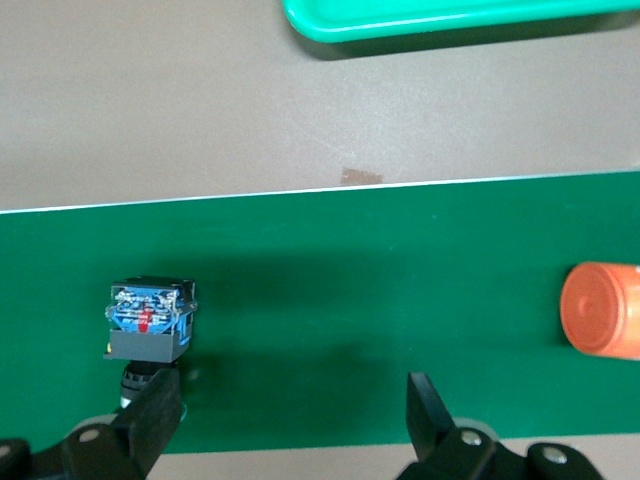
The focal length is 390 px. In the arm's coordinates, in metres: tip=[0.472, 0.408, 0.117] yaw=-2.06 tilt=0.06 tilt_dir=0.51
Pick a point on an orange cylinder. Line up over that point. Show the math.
Orange cylinder: at (601, 292)
Spot straight below the gripper: (306, 340)
Error right in the image ≈ 0.143 m
Error up in the image ≈ 0.032 m
Image right, in the arm's axes = (cos(yaw), sin(yaw)) = (cos(-2.06), sin(-2.06)) = (-0.470, -0.883)
Image up, in the arm's axes = (-sin(yaw), cos(yaw)) = (0.883, -0.470)
Move = error right * image right + error up * image up = 0.143 * (-0.470, -0.883) + 0.032 * (0.883, -0.470) = (-0.039, -0.141) m
New position = tip + move = (0.472, 0.408) + (-0.039, -0.141) = (0.433, 0.267) m
Length of the move = sqrt((-0.039)^2 + (-0.141)^2) = 0.146 m
Already lined up (within 0.02 m)? 0.146 >= 0.02, so no
